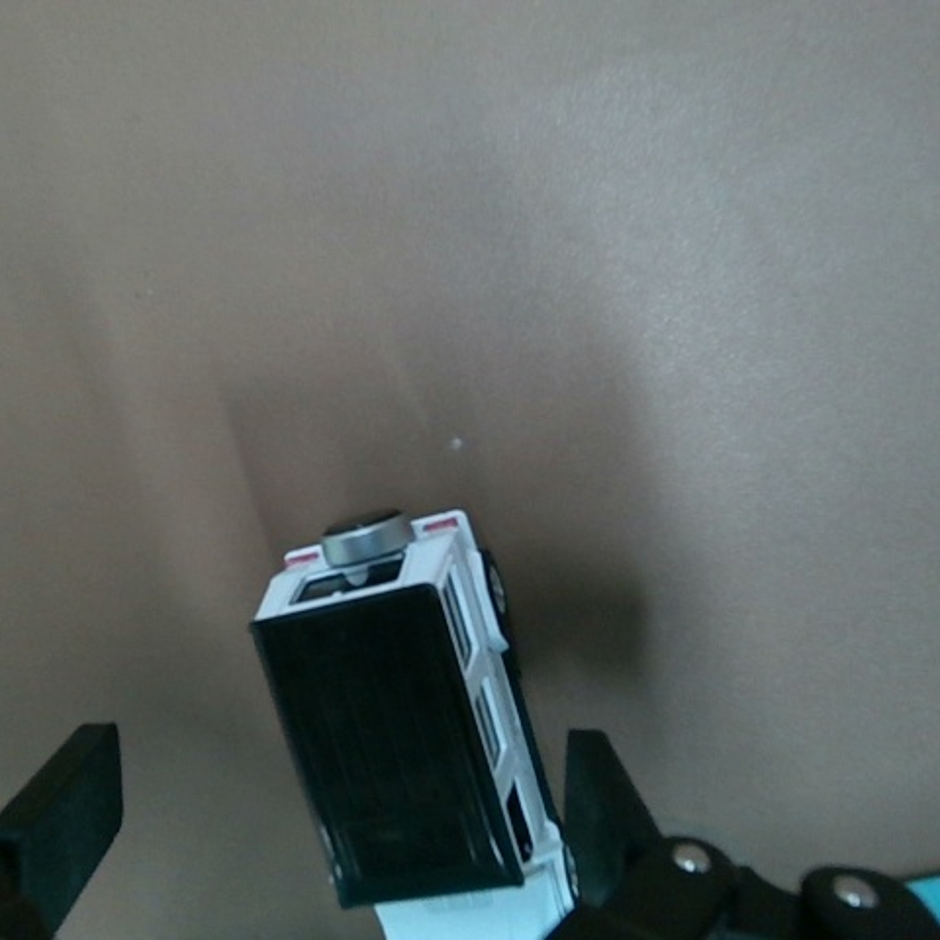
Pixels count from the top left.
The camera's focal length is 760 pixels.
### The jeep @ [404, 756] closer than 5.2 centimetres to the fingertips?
yes

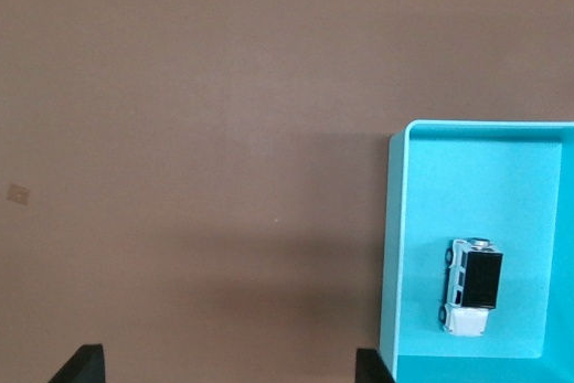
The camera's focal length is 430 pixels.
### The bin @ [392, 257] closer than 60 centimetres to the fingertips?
yes

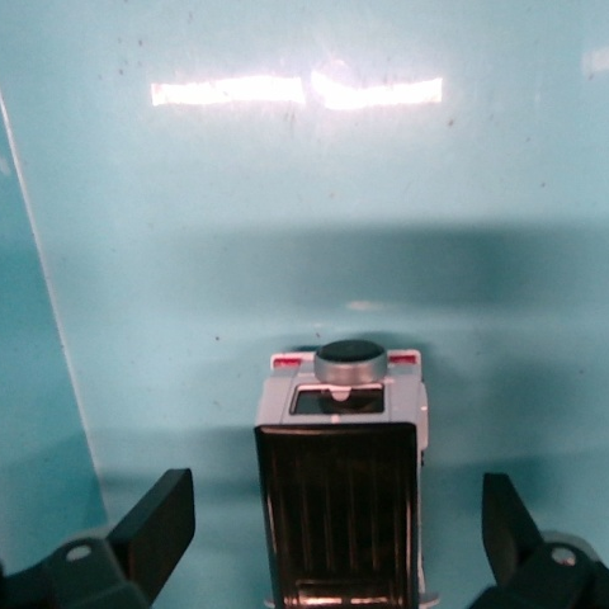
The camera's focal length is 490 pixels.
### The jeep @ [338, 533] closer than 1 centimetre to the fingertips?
no

